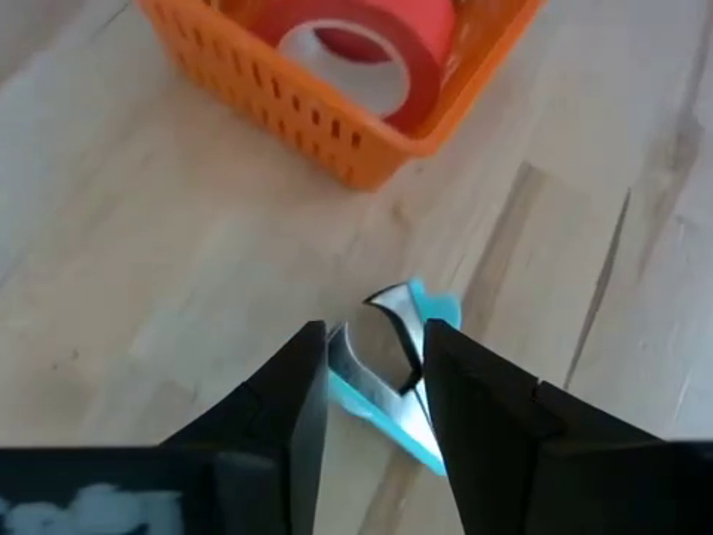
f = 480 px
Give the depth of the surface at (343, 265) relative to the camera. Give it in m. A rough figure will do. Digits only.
0.17
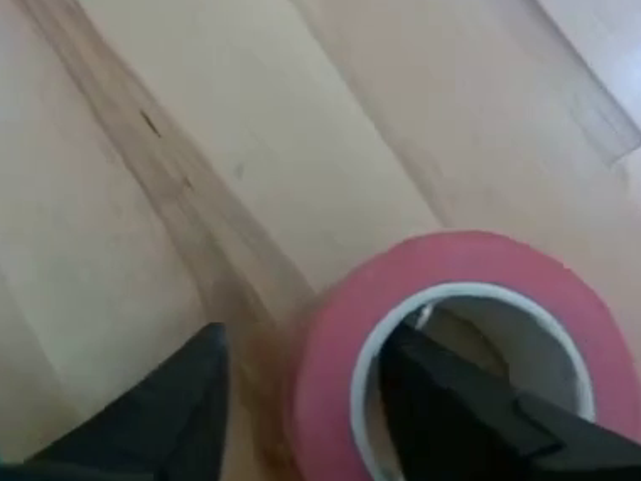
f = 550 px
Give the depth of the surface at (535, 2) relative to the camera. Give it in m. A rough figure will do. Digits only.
0.15
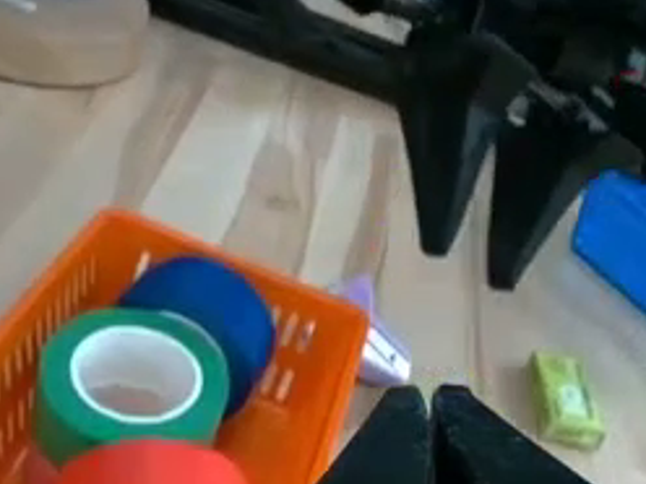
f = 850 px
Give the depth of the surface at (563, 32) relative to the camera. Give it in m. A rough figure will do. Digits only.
0.32
